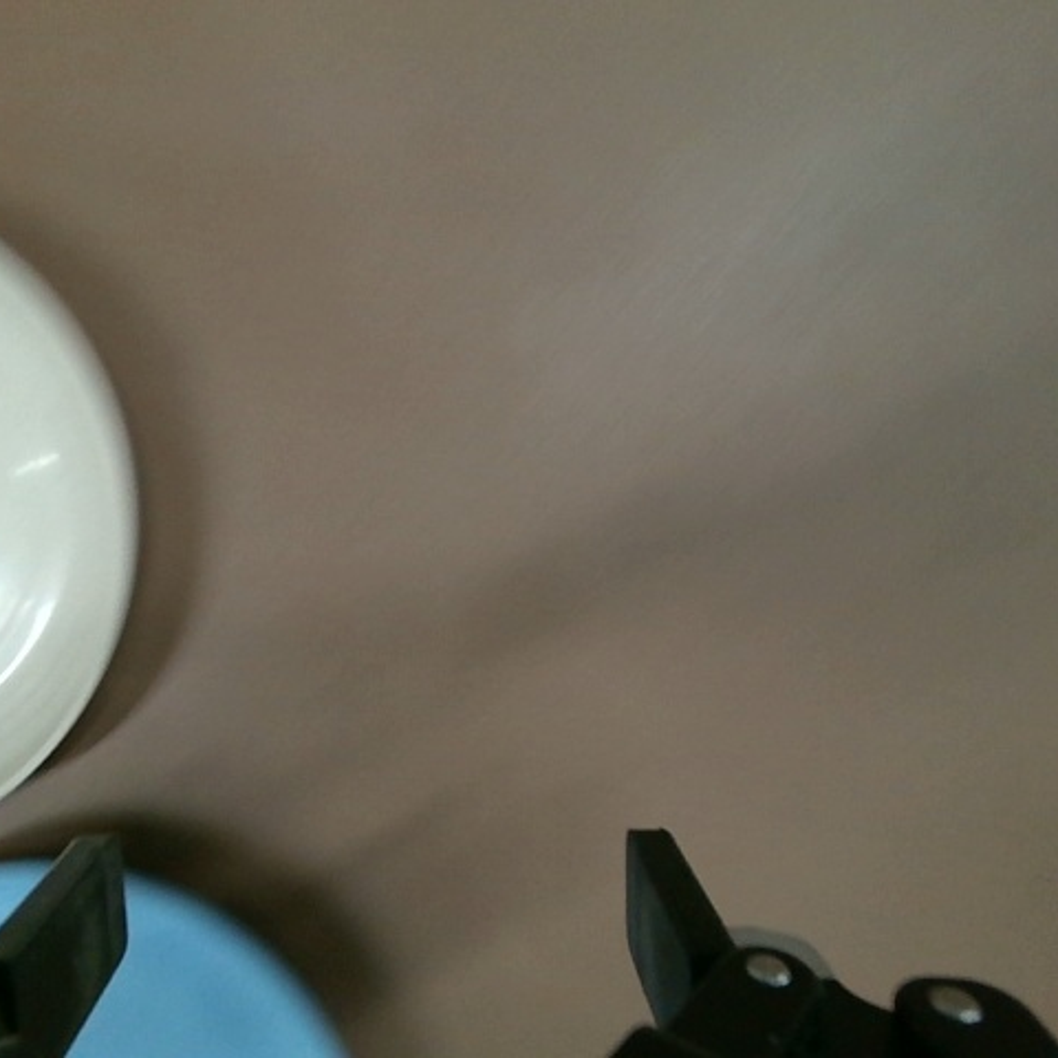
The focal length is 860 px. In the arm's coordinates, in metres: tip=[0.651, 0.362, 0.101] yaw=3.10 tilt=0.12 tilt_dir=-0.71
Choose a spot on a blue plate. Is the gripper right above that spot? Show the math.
Blue plate: at (197, 986)
Going straight down, the gripper lands at: (429, 709)
Offset right in the image ≈ -0.076 m
Offset up in the image ≈ -0.089 m
Image right, in the arm's axes = (cos(yaw), sin(yaw)) = (cos(3.10), sin(3.10)) = (-0.999, 0.042)
Image up, in the arm's axes = (-sin(yaw), cos(yaw)) = (-0.042, -0.999)
Move = offset right · image right + offset up · image up = -0.076 · (-0.999, 0.042) + (-0.089) · (-0.042, -0.999) = (0.080, 0.086) m
Target = tip + move = (0.651, 0.362) + (0.080, 0.086) = (0.731, 0.448) m
Length of the move = √(0.080² + 0.086²) = 0.117 m
Lined up (within 0.02 m)? 0.117 ≥ 0.02, so no
